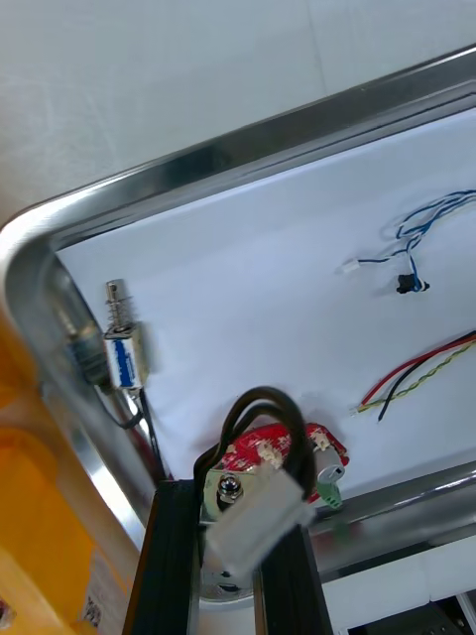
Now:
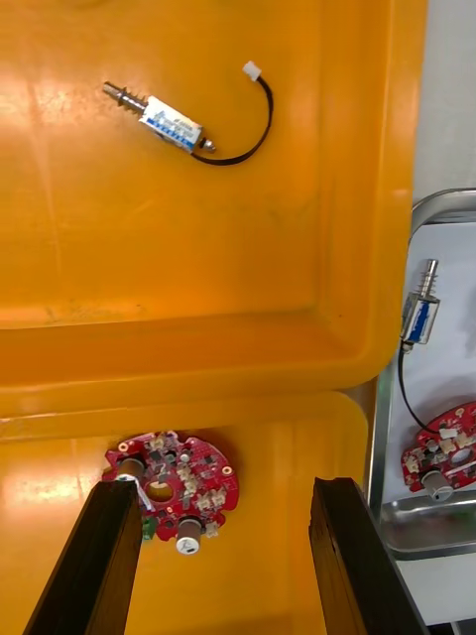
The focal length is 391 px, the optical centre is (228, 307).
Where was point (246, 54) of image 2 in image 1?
out of view
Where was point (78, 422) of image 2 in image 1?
out of view
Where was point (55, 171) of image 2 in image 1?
out of view
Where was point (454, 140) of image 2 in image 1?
[63, 120]
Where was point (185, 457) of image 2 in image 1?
out of view
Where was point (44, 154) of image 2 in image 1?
out of view
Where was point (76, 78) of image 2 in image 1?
out of view
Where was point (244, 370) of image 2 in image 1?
out of view
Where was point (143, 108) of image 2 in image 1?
out of view
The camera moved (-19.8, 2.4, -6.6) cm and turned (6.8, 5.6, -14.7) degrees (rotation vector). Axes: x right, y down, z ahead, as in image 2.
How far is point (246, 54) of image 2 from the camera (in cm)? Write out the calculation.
In image 1: out of view, so can't triangulate
Depth by eye: about 20.1 cm
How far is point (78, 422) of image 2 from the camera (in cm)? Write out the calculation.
In image 1: out of view, so can't triangulate
Depth by eye: about 17.9 cm
